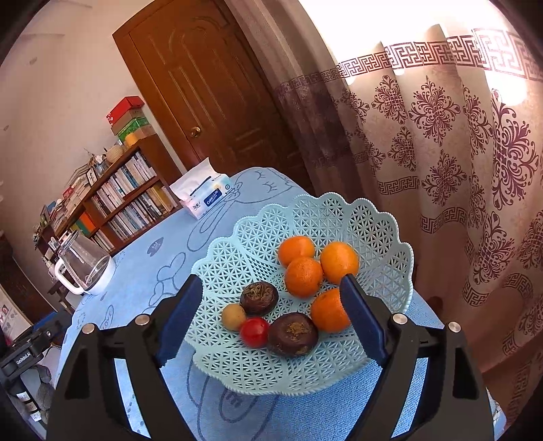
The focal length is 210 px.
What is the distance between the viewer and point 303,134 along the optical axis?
3.081 ft

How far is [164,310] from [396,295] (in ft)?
0.483

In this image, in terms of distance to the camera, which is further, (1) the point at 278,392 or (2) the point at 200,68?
(2) the point at 200,68

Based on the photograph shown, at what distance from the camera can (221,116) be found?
121.7cm

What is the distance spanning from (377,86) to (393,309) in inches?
22.68

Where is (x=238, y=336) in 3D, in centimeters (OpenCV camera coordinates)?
(-3.0, 11.0, 17.9)

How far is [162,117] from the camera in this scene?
1.175 meters

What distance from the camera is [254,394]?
0.095m

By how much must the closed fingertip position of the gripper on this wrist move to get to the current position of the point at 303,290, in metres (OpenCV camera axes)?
(0.030, 0.026, 0.051)

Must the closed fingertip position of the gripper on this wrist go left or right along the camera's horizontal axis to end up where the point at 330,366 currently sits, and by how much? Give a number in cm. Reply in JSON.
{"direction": "right", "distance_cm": 4.2}

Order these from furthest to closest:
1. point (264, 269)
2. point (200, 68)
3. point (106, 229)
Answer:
point (106, 229) > point (200, 68) > point (264, 269)

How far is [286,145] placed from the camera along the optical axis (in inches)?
52.50

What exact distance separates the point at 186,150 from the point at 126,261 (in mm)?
1026

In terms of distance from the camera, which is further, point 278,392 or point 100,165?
point 100,165

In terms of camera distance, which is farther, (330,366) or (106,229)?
(106,229)

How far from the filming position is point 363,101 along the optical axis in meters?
0.473

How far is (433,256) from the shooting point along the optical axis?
0.461m

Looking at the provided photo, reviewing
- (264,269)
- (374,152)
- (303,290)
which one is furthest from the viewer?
(374,152)

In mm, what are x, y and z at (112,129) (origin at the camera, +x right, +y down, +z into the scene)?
(-1070, -633, 1022)

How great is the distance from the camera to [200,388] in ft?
0.511

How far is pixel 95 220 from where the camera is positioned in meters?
1.324

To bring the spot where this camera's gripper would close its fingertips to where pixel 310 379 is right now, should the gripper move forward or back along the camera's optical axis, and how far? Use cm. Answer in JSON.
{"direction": "back", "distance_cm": 2.2}

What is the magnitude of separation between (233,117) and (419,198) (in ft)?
3.902

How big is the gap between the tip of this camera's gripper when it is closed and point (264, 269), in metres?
0.126

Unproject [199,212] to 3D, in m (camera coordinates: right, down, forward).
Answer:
(-0.167, -0.024, 0.480)

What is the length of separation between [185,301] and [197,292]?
0.62 inches

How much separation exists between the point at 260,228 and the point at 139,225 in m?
1.512
